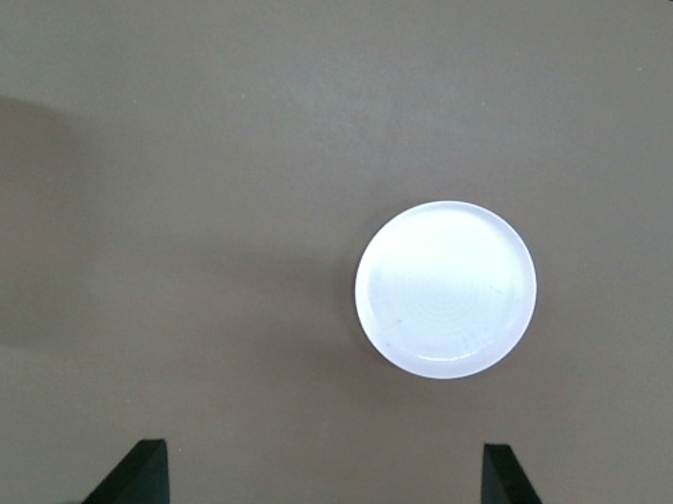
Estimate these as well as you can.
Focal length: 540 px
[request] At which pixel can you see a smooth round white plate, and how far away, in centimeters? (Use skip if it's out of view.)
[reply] [446, 288], 56 cm
